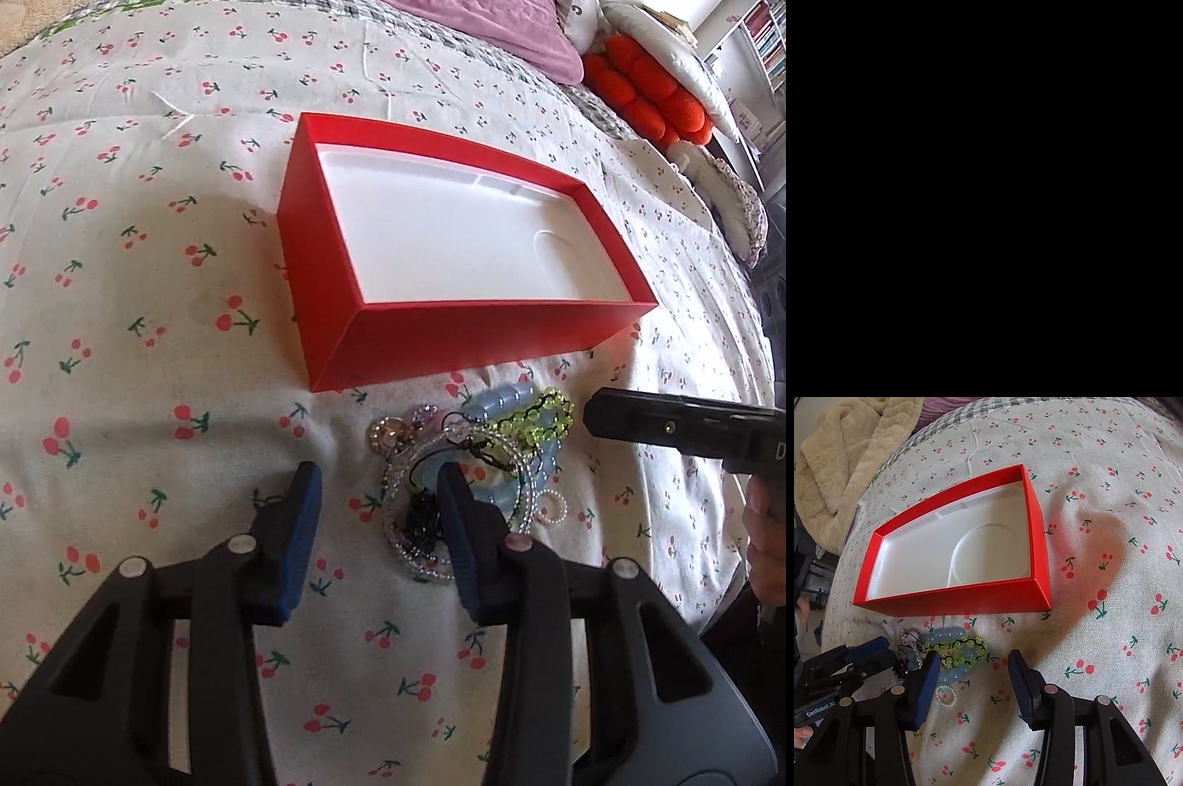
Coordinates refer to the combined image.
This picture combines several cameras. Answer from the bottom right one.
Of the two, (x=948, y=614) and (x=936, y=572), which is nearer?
(x=936, y=572)

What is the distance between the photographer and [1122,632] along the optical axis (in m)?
0.088

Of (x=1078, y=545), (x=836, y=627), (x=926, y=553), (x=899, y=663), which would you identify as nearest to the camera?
(x=1078, y=545)

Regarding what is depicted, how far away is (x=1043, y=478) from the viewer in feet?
0.542

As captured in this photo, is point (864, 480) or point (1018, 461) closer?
point (1018, 461)

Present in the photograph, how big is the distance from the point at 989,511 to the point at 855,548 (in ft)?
1.227

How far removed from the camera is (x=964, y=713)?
0.405 ft

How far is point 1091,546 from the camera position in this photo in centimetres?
11.9

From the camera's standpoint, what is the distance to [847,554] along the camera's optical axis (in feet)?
1.177

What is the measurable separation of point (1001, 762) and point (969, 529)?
0.565 ft

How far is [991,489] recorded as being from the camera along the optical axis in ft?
0.424

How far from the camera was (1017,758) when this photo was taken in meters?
0.090

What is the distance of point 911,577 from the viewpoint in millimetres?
148

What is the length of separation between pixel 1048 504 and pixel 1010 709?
0.580ft

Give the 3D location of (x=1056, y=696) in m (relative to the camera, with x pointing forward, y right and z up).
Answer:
(0.069, 0.031, -0.046)

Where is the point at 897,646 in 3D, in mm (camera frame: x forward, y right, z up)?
(182, -101, -60)

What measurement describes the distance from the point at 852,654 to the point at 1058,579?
0.217 m
